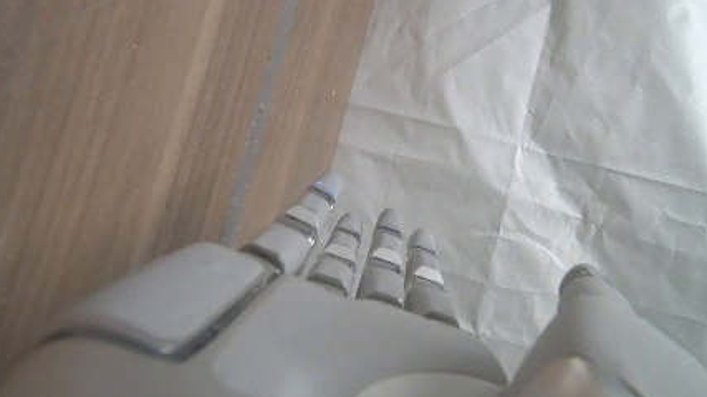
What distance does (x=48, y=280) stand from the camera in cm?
14.5

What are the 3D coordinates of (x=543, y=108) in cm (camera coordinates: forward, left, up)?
(47.4, -26.2, 11.5)

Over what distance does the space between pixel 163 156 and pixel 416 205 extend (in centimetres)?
36.5

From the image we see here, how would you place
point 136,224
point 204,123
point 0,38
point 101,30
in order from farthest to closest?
point 204,123 > point 136,224 > point 101,30 > point 0,38

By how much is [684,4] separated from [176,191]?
0.604m

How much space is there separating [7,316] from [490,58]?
0.512 m

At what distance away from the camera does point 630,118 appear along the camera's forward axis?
1.441ft

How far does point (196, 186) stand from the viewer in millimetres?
220

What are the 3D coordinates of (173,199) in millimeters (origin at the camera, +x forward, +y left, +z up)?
(202, 88, -1)

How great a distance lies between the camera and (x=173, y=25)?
0.173m

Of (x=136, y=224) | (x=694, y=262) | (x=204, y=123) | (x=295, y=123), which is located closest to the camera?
(x=136, y=224)

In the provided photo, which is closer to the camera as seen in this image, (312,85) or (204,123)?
(204,123)

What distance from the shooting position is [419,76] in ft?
1.686

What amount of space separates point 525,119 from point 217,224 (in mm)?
412

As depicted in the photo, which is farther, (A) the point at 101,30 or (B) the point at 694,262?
(B) the point at 694,262

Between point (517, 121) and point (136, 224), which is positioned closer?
point (136, 224)

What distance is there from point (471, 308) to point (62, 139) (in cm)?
46.2

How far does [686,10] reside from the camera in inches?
16.61

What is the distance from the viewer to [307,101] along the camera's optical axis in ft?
1.203

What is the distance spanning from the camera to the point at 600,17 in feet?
1.481

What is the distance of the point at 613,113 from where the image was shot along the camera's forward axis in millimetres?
446

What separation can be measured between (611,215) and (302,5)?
448 mm

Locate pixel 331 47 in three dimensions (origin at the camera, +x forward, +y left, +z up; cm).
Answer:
(40.2, 1.9, 14.7)
